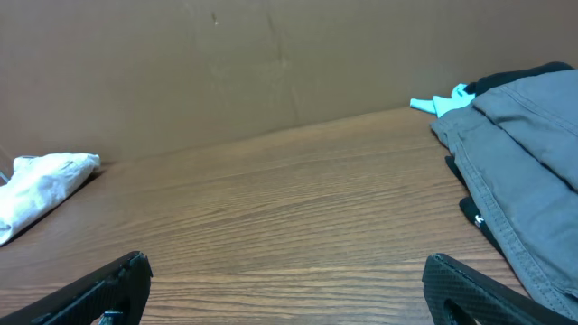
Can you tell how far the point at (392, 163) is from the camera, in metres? 0.433 metres.
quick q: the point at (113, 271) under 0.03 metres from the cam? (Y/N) N.
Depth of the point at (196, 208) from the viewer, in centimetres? 47.2 centimetres.
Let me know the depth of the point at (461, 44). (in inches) 20.7 inches.
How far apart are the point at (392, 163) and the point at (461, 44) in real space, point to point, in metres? 0.285 metres.
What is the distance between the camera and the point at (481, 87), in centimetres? 47.4 centimetres.
